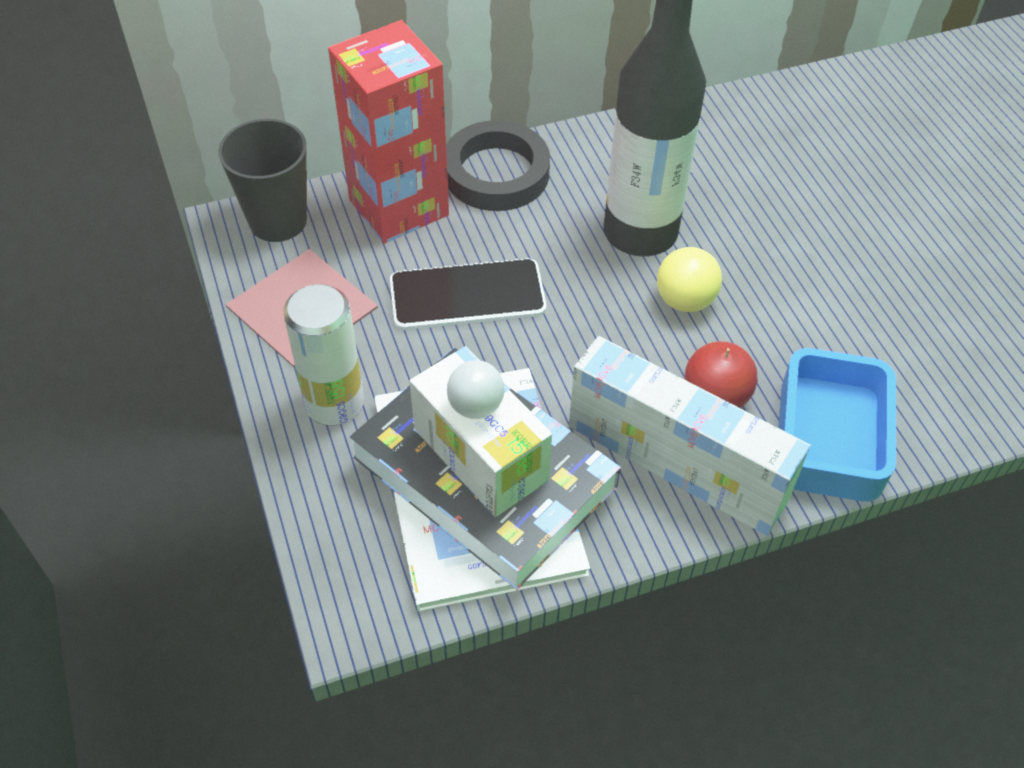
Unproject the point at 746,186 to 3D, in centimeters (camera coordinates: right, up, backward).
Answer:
(24.3, 20.5, -120.1)

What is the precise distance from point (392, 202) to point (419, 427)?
0.879 ft

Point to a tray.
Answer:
(841, 422)

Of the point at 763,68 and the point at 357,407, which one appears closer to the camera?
the point at 357,407

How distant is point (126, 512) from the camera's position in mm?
1706

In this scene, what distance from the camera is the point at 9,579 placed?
4.609 feet

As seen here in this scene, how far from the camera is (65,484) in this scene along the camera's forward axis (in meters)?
1.733

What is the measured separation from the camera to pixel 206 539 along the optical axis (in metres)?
1.681

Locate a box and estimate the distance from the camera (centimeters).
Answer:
[392, 129], 104.0 centimeters

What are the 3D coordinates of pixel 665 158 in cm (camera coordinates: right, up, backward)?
(13.8, 20.2, -103.7)

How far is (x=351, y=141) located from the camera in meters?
1.090

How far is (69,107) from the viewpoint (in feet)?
7.327

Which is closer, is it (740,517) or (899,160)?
(740,517)

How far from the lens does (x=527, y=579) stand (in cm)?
91.5

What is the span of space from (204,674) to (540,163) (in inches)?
33.40

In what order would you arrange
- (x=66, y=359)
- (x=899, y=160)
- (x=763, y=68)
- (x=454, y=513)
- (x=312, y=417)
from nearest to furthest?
1. (x=454, y=513)
2. (x=312, y=417)
3. (x=899, y=160)
4. (x=763, y=68)
5. (x=66, y=359)

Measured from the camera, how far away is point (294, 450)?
1.000m

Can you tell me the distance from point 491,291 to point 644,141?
0.661ft

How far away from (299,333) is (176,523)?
0.883 meters
